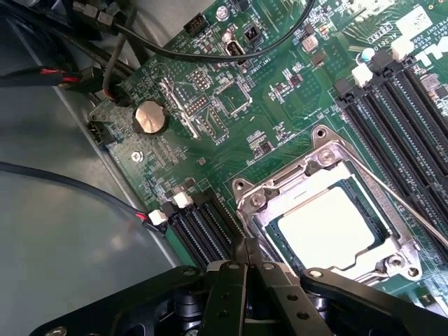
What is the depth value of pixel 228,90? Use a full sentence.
The camera is separated from pixel 228,90 by 16.3 centimetres.

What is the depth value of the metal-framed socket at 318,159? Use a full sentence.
The camera is separated from the metal-framed socket at 318,159 by 15.2 centimetres.

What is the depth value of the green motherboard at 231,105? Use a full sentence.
The camera is separated from the green motherboard at 231,105 by 16.4 centimetres.

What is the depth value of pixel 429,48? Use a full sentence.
The camera is separated from pixel 429,48 by 13.8 centimetres.

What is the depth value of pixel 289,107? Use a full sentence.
The camera is separated from pixel 289,107 by 15.7 centimetres.

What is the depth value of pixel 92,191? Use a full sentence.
The camera is separated from pixel 92,191 by 15.4 centimetres.

